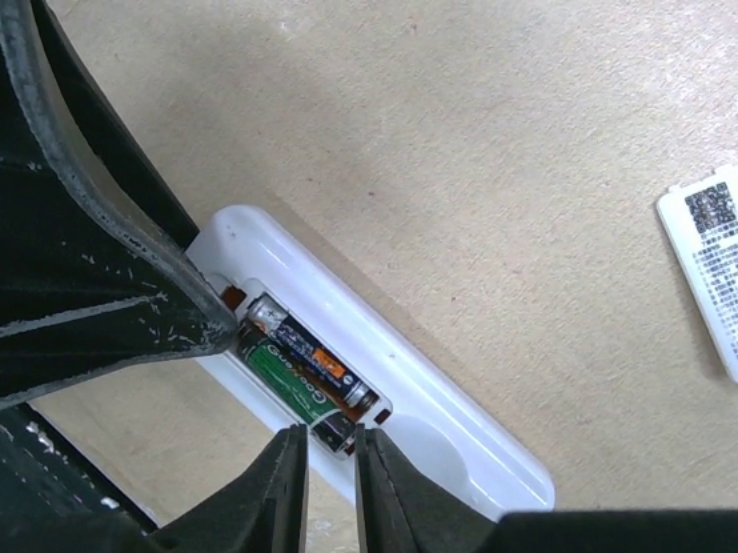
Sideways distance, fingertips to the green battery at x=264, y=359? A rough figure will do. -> left: 2 centimetres
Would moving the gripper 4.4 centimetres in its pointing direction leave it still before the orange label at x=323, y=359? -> nope
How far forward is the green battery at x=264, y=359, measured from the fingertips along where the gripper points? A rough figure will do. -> approximately 3 centimetres
